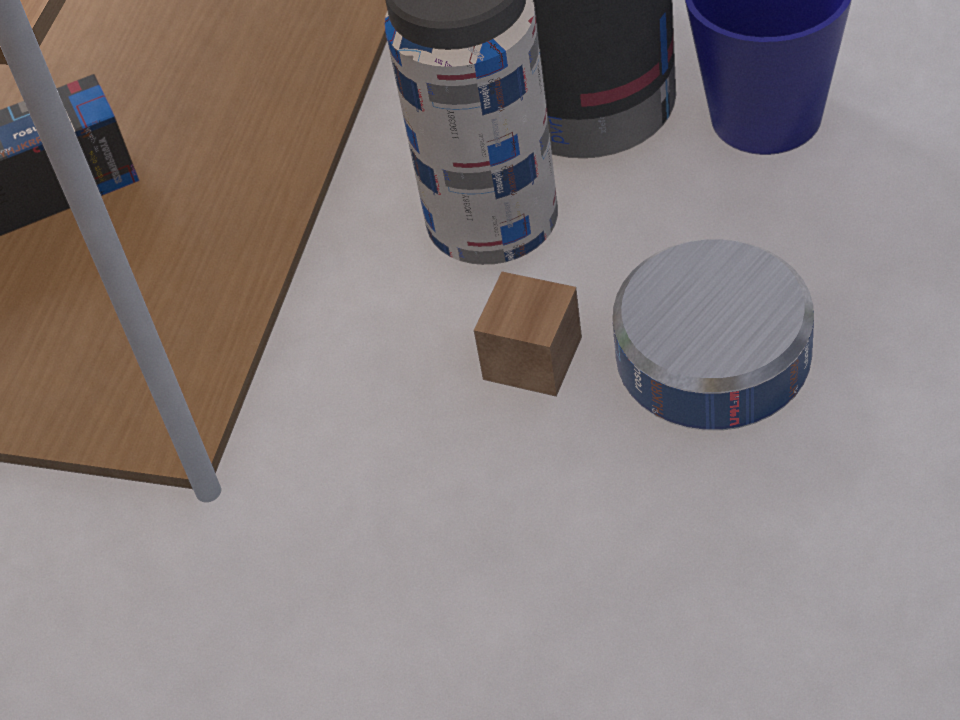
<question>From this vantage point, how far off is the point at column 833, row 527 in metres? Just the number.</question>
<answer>0.700</answer>
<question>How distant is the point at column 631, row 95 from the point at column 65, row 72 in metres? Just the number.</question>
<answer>0.312</answer>
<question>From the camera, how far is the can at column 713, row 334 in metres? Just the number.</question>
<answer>0.724</answer>
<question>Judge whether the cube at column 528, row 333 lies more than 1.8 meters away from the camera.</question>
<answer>no</answer>
